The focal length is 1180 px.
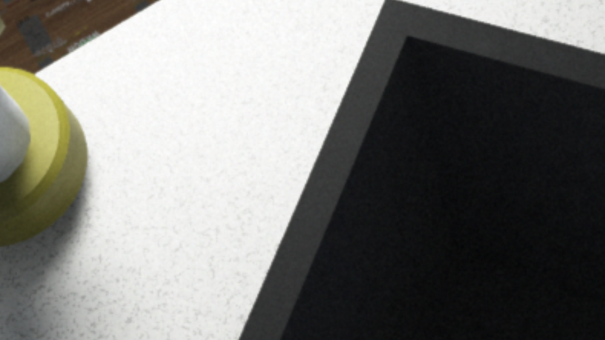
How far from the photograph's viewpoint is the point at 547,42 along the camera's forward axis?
1.203ft

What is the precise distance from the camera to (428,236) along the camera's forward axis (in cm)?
50.2

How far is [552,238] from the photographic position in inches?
19.50

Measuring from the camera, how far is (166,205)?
0.61 meters

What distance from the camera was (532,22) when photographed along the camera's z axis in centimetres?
61.8

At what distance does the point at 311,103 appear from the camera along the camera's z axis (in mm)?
623
